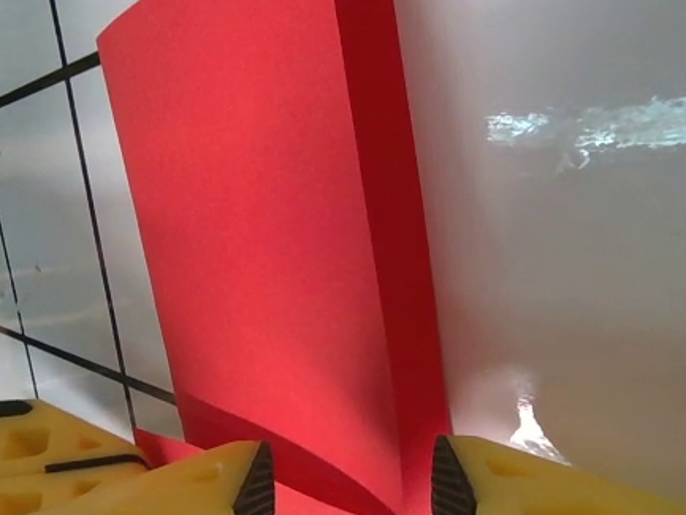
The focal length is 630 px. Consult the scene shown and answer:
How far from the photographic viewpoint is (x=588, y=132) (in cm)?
8.2

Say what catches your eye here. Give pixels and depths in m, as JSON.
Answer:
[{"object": "folded paper", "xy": [263, 203], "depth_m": 0.130}]

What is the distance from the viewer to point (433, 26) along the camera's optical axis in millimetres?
94

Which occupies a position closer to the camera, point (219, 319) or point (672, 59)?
point (672, 59)

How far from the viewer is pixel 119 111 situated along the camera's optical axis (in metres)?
0.167

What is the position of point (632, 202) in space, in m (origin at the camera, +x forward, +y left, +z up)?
(0.080, -0.037, 0.007)

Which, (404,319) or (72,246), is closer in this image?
(404,319)

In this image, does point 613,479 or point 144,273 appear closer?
point 613,479

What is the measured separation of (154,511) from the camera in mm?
71

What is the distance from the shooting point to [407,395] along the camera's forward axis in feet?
0.374

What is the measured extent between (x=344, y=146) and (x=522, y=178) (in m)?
0.032

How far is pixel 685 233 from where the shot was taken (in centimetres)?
7.6

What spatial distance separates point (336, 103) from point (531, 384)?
56mm

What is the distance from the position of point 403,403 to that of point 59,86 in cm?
15.2

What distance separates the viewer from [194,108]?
14.0 cm

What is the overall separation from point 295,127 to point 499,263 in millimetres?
46

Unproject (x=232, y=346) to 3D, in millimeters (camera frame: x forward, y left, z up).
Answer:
(153, 27, -21)

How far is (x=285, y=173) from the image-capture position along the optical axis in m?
0.122
